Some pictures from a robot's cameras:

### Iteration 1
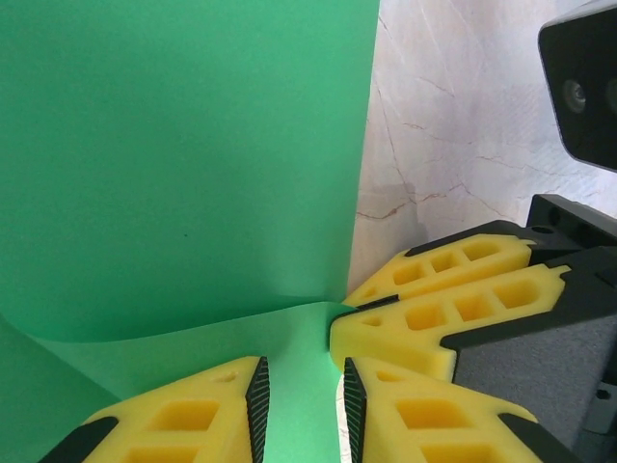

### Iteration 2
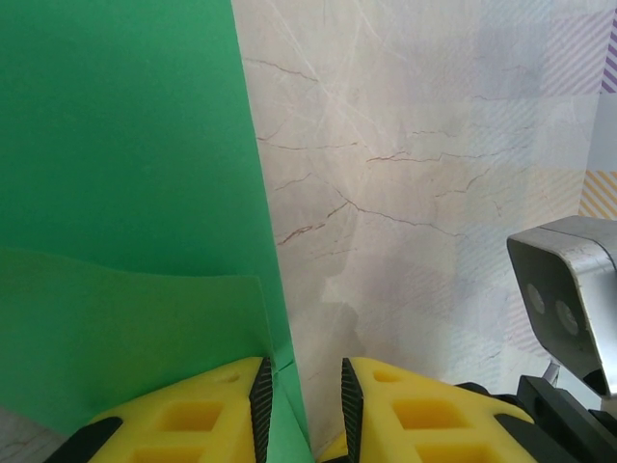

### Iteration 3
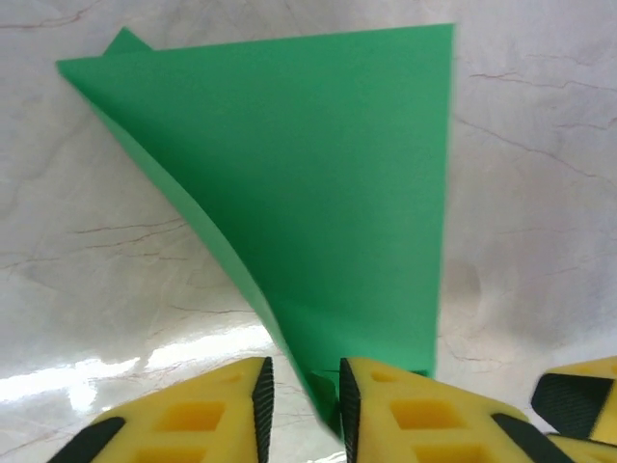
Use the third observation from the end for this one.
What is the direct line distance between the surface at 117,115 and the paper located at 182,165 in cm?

1.6

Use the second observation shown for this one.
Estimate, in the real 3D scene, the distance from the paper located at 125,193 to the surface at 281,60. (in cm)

4.7

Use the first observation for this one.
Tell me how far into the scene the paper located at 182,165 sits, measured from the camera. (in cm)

8.5

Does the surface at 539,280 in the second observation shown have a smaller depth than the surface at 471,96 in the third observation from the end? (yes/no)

Yes.

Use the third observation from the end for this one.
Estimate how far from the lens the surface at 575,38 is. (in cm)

10.1

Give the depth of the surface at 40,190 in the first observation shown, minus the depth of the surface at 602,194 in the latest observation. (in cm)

-10.4

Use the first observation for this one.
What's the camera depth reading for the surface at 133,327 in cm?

8.4

